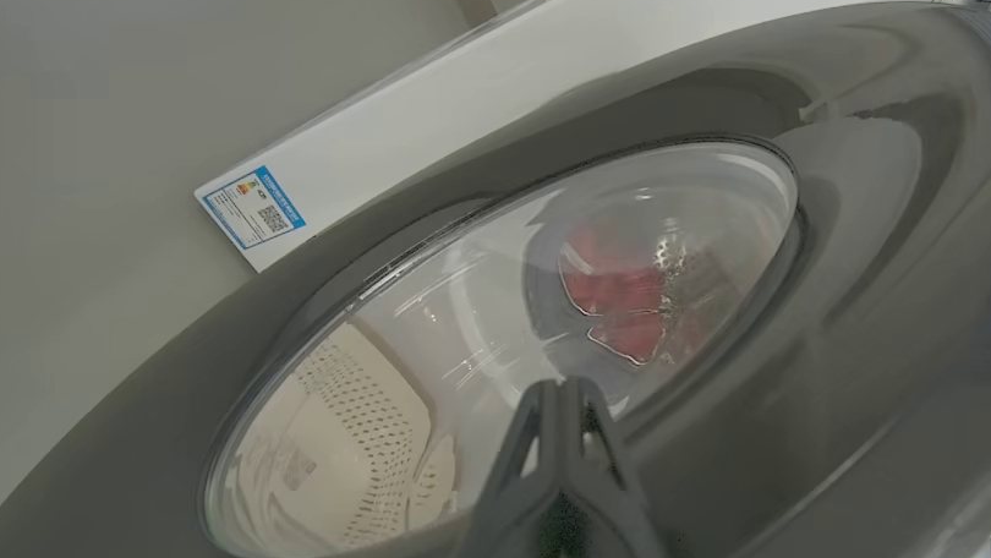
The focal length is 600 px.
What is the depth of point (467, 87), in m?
0.45
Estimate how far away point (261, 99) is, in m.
0.71
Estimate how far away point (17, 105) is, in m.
0.49
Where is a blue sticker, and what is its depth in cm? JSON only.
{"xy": [252, 209], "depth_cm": 58.8}
